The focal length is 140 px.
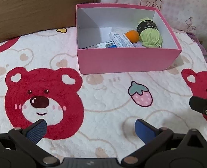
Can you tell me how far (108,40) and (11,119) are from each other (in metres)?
0.400

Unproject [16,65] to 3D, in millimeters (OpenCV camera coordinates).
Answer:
(-289, -67, 390)

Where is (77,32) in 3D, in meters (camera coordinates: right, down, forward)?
(-0.063, -0.130, 0.323)

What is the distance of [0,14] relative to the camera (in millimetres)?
343

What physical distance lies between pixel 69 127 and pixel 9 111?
18.3 cm

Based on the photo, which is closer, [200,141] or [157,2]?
[200,141]

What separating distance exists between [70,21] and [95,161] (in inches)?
19.55

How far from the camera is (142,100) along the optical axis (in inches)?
14.72

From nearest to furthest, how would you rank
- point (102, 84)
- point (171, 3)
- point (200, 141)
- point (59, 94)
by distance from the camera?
point (200, 141) < point (59, 94) < point (102, 84) < point (171, 3)

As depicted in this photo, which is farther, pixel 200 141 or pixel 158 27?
pixel 158 27

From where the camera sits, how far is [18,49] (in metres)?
0.420

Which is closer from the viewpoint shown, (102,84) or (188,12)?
(102,84)

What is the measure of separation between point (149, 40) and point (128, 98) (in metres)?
0.205

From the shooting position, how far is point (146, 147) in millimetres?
72

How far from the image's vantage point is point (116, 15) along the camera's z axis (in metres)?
0.450

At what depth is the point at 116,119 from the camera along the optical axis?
34.2 cm

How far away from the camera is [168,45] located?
0.404 meters

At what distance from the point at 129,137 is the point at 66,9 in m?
0.444

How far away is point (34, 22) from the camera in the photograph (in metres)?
0.418

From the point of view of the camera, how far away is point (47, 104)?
34.2 centimetres

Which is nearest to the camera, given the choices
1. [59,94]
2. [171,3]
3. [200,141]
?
[200,141]

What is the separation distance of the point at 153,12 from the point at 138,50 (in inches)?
9.56

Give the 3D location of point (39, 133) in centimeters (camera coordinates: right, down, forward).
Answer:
(-6.0, 4.7, 11.5)
